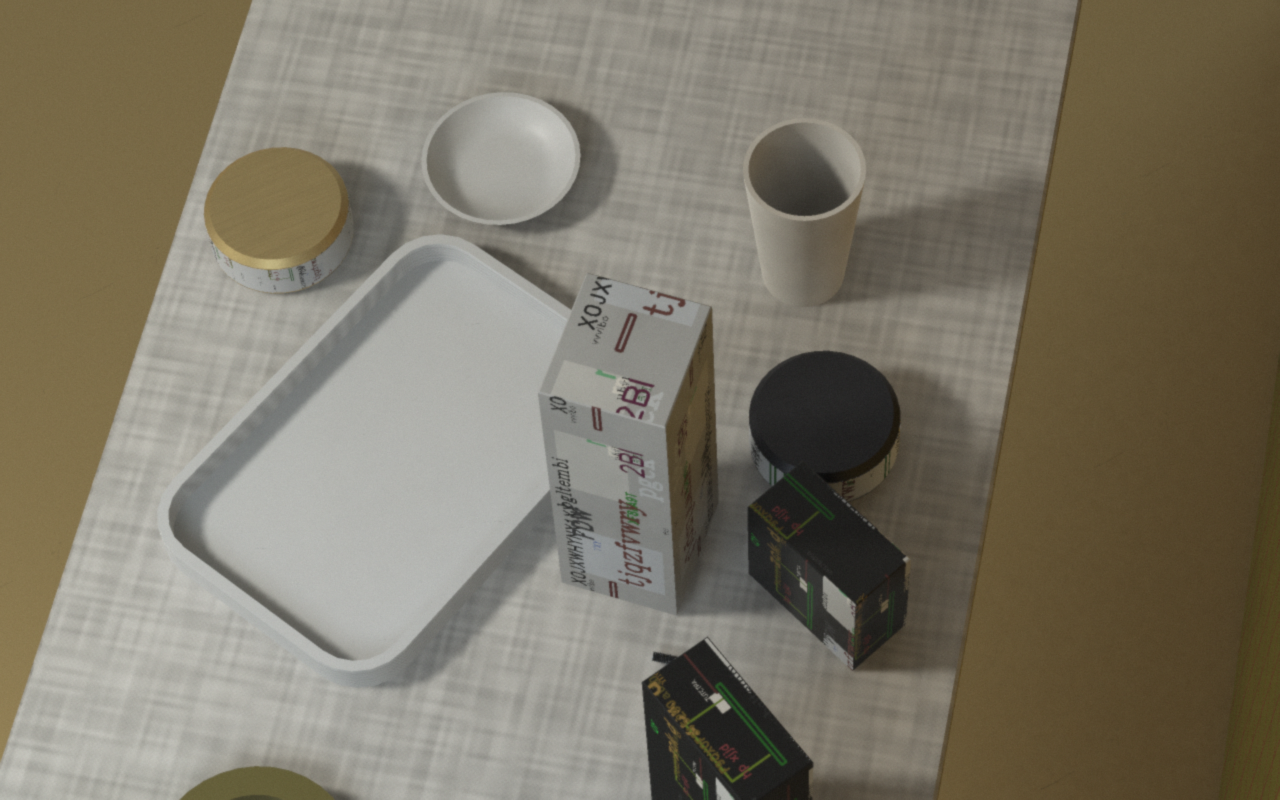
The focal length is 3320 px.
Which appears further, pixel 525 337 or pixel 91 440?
pixel 91 440

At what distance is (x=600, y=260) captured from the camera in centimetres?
195.3

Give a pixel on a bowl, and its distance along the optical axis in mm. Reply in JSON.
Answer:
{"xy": [500, 158], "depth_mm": 1987}

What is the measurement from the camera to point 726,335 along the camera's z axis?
6.315 feet

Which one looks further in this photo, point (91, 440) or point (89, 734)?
point (91, 440)

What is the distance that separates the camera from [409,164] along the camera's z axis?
1992 millimetres

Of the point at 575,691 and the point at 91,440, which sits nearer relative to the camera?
the point at 575,691

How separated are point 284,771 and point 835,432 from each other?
14.06 inches

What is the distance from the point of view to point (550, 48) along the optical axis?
6.661 feet

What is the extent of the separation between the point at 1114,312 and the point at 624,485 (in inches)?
44.12

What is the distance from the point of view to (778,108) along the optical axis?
2.00 metres

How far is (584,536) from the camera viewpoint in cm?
178.8

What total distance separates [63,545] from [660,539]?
1.04 meters

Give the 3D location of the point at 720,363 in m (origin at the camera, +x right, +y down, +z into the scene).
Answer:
(0.046, -0.021, 1.916)

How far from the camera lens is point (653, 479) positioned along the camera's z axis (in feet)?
5.59

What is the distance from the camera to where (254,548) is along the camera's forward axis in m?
1.86

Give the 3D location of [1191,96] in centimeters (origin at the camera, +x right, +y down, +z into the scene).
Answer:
(47.5, -26.2, 286.4)

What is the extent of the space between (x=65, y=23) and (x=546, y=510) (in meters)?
1.24

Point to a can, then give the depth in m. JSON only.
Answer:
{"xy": [826, 421], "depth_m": 1.854}
